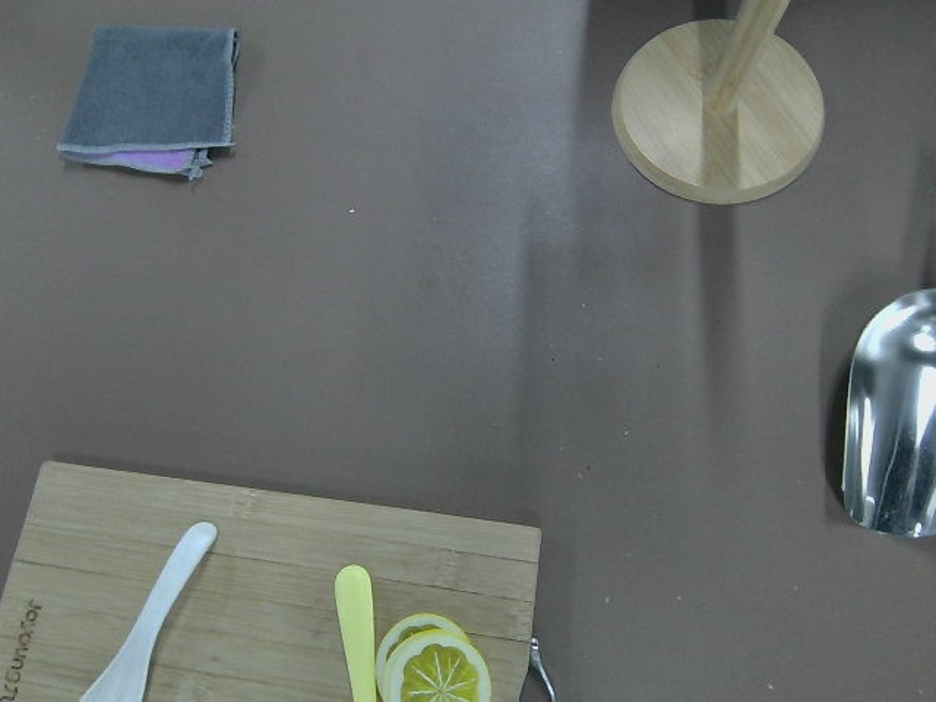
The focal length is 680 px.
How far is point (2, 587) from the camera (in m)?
0.44
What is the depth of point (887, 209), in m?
0.47
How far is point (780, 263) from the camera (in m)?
0.47
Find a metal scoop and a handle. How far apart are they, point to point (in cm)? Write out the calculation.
Metal scoop: pixel (888, 476), depth ≈ 40.4 cm
Handle: pixel (353, 584), depth ≈ 40.0 cm
Offset across the image ≈ 32.6 cm
Depth offset = 40.4 − 40.0 = 0.4 cm
Straight-line distance = √(offset across the image² + depth offset²) = √(32.6² + 0.4²) = 32.6 cm
